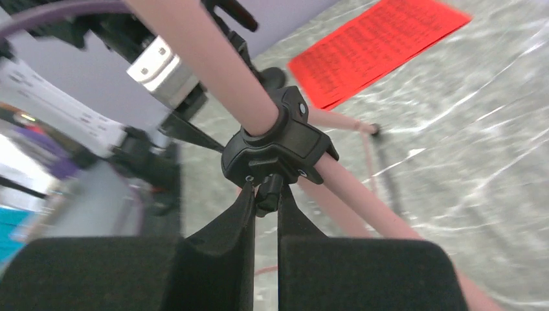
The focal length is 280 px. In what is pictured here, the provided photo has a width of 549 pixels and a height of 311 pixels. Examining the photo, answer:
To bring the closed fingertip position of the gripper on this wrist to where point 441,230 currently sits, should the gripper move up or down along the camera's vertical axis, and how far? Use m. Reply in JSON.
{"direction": "down", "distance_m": 0.070}

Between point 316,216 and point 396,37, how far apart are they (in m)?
0.38

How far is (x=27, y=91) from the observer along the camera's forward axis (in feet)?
1.41

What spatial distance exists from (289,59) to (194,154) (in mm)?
323

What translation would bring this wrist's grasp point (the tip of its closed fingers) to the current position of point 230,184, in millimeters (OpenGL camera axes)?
(-88, -40, -392)

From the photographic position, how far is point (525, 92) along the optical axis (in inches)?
14.20

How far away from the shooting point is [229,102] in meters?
0.12

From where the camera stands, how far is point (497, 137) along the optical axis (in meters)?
0.35

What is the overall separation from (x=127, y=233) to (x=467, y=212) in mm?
633

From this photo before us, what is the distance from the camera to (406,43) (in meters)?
0.51

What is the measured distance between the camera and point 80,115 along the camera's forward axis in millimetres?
487

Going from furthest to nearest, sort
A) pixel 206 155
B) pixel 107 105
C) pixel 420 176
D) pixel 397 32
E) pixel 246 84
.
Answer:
pixel 107 105 > pixel 206 155 > pixel 397 32 > pixel 420 176 > pixel 246 84

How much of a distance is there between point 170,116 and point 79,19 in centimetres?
12.9

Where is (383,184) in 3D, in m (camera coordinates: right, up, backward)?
(0.144, -0.042, -0.388)

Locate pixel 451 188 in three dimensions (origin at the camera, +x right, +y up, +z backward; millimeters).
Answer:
(211, -42, -342)

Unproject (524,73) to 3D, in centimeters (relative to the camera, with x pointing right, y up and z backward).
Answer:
(32.9, 10.9, -37.4)

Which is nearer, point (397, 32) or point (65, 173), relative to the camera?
point (397, 32)

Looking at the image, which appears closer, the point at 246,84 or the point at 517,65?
the point at 246,84

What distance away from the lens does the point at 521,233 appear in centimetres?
28.5

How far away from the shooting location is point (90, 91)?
76.8 cm

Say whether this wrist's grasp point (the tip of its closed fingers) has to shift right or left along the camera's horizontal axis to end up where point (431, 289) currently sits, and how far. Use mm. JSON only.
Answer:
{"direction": "right", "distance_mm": 22}

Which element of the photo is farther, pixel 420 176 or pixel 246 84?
pixel 420 176

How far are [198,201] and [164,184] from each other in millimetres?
114

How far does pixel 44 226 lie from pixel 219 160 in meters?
0.65

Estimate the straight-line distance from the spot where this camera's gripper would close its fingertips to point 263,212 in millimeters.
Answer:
16

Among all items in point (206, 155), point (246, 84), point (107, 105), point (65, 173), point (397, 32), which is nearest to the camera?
point (246, 84)

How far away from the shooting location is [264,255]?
420mm
